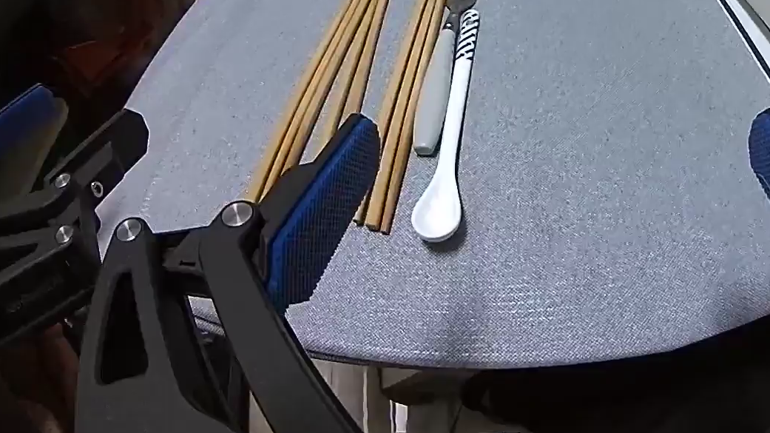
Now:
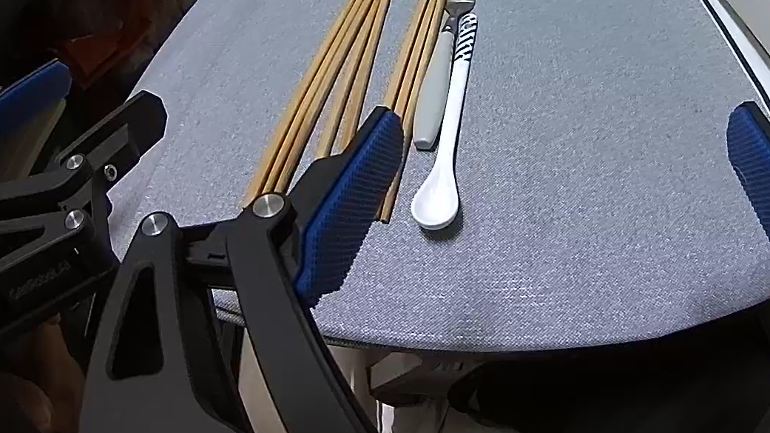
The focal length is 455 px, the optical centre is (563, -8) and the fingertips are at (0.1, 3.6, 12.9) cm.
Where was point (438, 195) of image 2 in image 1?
[439, 204]
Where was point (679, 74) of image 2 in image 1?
[692, 69]
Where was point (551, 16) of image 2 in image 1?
[557, 10]
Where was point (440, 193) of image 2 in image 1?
[442, 202]
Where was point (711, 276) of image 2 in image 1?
[728, 284]
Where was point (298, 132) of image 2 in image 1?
[295, 139]
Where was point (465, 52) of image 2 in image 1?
[467, 51]
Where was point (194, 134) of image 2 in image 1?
[190, 143]
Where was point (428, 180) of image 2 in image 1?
[430, 188]
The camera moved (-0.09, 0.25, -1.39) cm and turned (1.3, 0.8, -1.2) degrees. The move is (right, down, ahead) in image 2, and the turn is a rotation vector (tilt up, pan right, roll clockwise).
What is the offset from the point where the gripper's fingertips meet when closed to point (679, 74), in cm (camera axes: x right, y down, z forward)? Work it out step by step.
Same point in image 1: (692, 69)
Lens distortion: small
With the camera's turn undone = (692, 69) rotated by (-1.3, -0.8, 1.2) degrees = (684, 82)
Disparity in y = 82 - 74 = 8 px, too small to triangulate
Depth ≈ 30.2 cm
Right of the camera ≈ 8.0 cm
Down from the camera ≈ 5.6 cm
From the fingertips = (right, down, depth) - fingertips = (8.0, 5.6, 30.2) - (0.1, 3.6, 12.9) = (7.9, 2.0, 17.3) cm
Would the fingertips close on that exact spot? no
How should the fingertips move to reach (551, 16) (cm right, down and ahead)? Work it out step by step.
Same point in image 1: (557, 10)
Lens distortion: small
With the camera's turn undone = (557, 10) rotated by (-1.3, -0.8, 1.2) degrees = (550, 20)
Disparity in y = 20 - 16 = 4 px, too small to triangulate
Depth ≈ 35.3 cm
Right of the camera = (x - centre x) * depth / focal length = (551 - 563) * 35.3 / 455 = -0.9 cm
Down from the camera = (y - centre y) * depth / focal length = (16 - (-8)) * 35.3 / 455 = 1.9 cm
From the fingertips = (right, down, depth) - fingertips = (-0.9, 1.9, 35.3) - (0.1, 3.6, 12.9) = (-1.0, -1.7, 22.4) cm
Would the fingertips close on that exact spot? no
